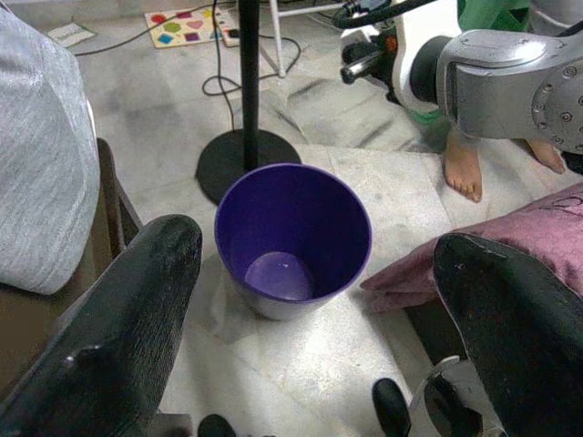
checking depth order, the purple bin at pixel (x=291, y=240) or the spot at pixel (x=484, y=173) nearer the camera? The purple bin at pixel (x=291, y=240).
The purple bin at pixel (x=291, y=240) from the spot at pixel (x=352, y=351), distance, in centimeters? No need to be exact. 28 centimeters.
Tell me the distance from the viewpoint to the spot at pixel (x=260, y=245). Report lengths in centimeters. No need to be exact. 85 centimeters.
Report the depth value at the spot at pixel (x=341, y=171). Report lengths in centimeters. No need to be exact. 104 centimeters.
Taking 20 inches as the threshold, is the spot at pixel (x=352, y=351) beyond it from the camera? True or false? True.
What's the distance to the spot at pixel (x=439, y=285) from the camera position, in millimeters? 101 millimeters.
